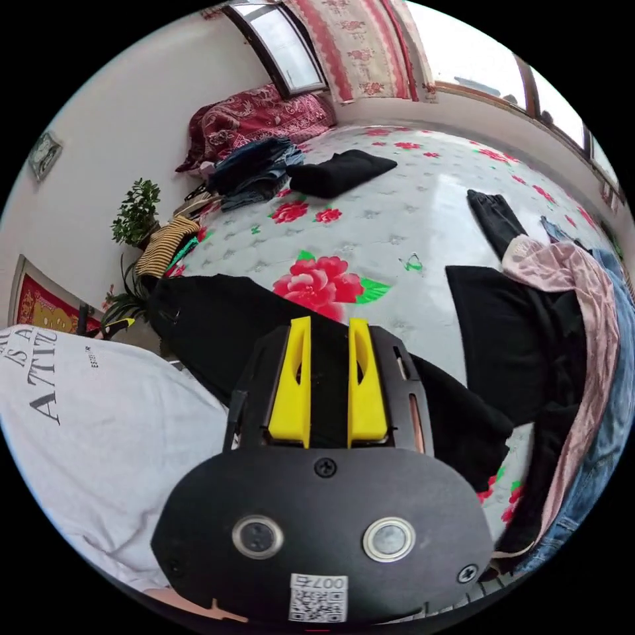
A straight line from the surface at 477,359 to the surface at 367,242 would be 33 centimeters long.
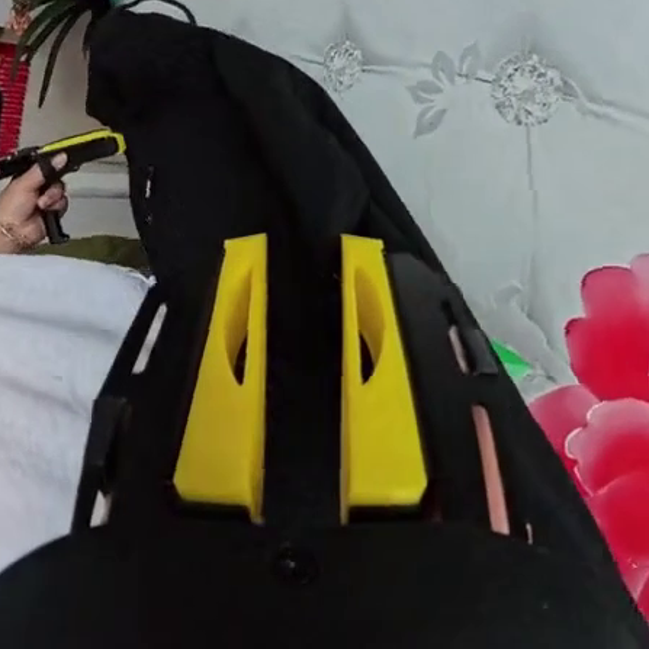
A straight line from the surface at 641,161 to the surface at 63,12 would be 140 centimeters long.
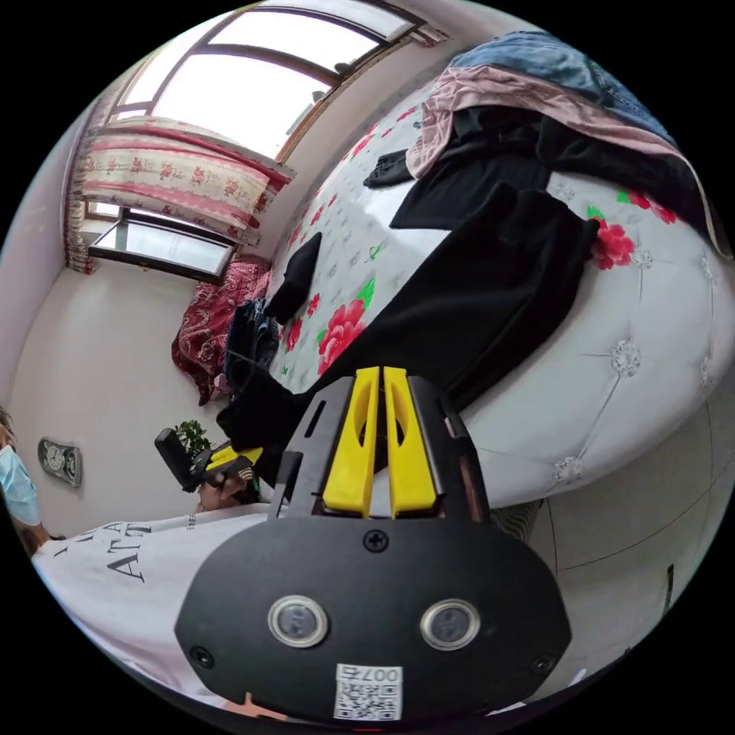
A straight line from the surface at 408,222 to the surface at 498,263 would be 25 centimeters long.
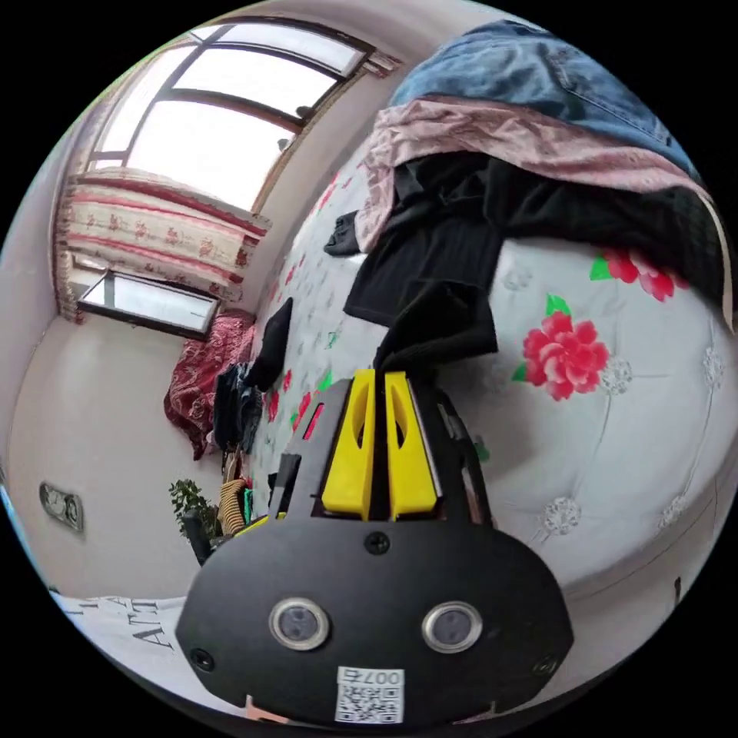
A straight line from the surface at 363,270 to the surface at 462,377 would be 31 centimeters long.
